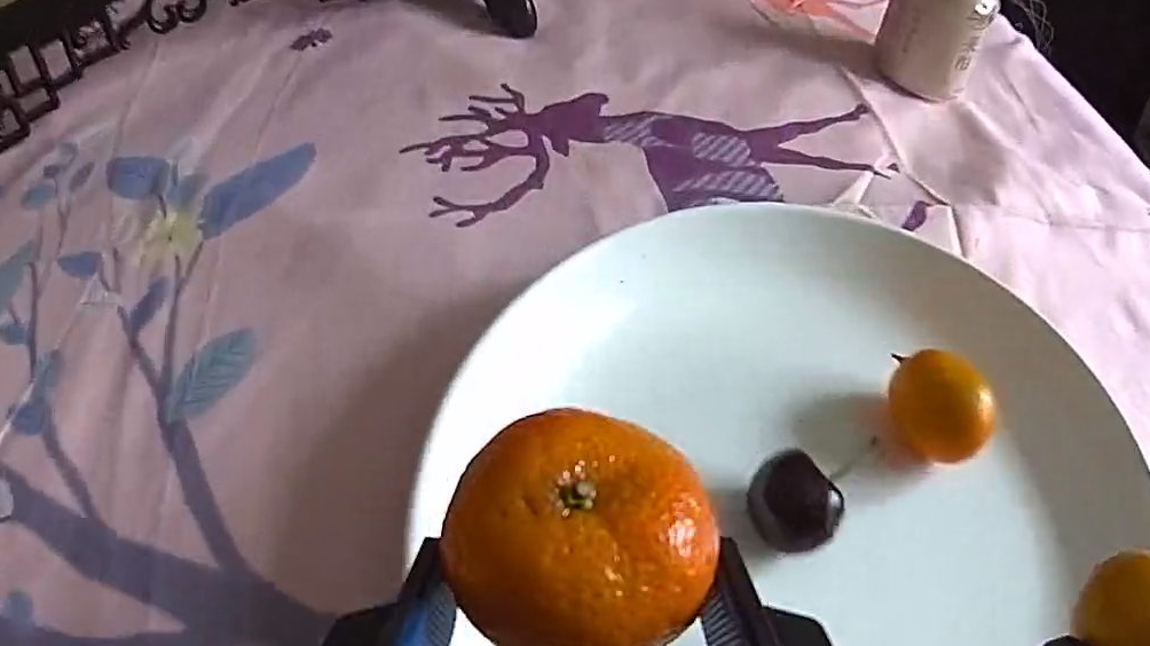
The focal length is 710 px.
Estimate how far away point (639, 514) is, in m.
0.100
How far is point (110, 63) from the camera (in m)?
0.349
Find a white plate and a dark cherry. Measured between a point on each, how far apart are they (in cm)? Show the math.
White plate: at (743, 332), depth: about 24.3 cm
Dark cherry: at (794, 503), depth: about 19.0 cm
Gap in the image plane: about 5.1 cm
Depth gap = 24.3 - 19.0 = 5.3 cm
Total distance = sqrt(gap in the image plane^2 + depth gap^2) = sqrt(5.1^2 + 5.3^2) = 7.4 cm
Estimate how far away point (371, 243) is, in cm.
26.6
